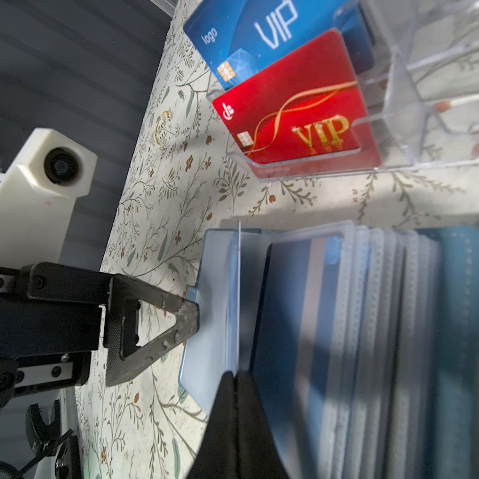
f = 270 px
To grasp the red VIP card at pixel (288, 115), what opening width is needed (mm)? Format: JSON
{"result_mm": 54}

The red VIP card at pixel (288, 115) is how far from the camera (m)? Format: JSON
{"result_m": 0.129}

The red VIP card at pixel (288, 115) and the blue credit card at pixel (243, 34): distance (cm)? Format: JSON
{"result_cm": 4.1}

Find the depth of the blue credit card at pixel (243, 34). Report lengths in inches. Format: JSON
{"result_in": 4.9}

